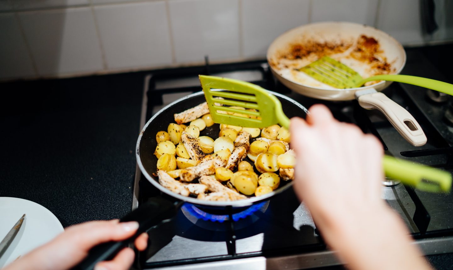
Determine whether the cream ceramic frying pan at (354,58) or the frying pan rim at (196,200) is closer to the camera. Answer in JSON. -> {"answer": "frying pan rim"}
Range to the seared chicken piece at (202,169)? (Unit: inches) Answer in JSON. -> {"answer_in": 29.4}
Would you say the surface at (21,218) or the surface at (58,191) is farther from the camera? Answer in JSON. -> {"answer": "surface at (58,191)"}
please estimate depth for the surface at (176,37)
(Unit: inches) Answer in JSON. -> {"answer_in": 42.0}
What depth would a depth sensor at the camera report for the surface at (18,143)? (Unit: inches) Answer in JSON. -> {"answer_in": 37.1}
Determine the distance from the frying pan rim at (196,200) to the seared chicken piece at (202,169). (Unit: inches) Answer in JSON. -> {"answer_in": 4.1}
